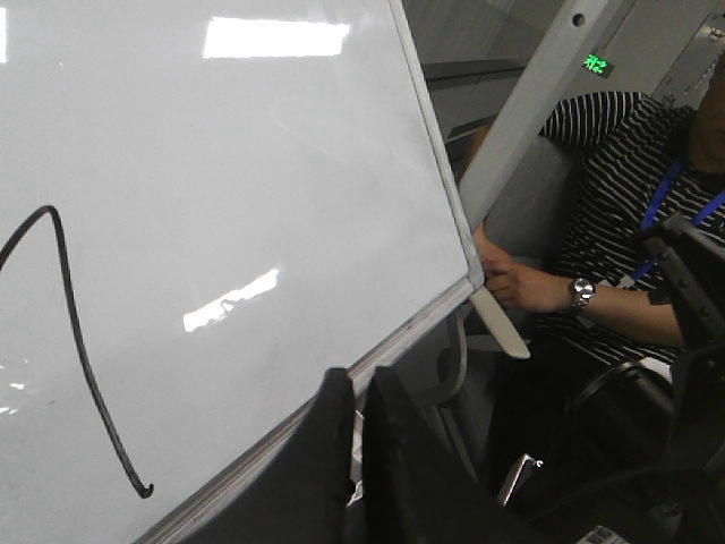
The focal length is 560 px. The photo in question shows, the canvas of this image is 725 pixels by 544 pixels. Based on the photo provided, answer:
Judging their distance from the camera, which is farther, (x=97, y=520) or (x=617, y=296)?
(x=617, y=296)

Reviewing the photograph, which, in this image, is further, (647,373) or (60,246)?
(647,373)

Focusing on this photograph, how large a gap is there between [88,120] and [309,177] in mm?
142

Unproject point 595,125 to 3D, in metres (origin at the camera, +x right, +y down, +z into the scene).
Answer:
(0.406, -0.217, 0.983)

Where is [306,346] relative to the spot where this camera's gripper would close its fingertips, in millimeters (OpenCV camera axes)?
(-34, 25, 221)

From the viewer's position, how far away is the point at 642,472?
37.7 cm

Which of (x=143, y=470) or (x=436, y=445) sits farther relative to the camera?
(x=143, y=470)

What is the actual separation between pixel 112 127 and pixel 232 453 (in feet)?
0.554

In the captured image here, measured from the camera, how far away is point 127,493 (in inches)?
9.51

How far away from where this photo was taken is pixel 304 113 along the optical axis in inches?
14.58

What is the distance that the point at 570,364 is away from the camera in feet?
3.118

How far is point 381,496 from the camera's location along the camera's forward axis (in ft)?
0.251

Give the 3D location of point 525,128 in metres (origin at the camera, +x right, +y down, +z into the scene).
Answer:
(0.141, -0.105, 0.488)

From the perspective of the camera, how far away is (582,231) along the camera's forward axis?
101.2 centimetres

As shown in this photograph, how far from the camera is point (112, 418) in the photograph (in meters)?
0.241

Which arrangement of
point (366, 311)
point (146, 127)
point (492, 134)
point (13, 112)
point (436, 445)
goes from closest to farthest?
point (436, 445)
point (13, 112)
point (146, 127)
point (366, 311)
point (492, 134)

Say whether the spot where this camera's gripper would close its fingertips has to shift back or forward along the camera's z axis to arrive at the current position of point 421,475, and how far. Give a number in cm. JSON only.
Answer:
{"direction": "back", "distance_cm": 4.1}

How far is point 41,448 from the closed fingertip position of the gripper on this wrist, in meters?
0.167

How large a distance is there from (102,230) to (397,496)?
0.722 feet

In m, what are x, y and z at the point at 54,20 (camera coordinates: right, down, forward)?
(-0.136, -0.101, 0.248)

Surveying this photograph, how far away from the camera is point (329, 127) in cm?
38.9

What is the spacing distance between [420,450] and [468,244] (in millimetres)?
451

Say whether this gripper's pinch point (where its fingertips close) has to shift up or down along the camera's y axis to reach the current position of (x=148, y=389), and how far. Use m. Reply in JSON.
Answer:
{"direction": "down", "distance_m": 0.030}

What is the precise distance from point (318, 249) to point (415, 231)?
0.395ft

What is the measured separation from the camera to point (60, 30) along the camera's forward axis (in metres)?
0.250

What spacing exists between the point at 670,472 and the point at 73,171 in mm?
387

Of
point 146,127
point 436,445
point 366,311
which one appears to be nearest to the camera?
point 436,445
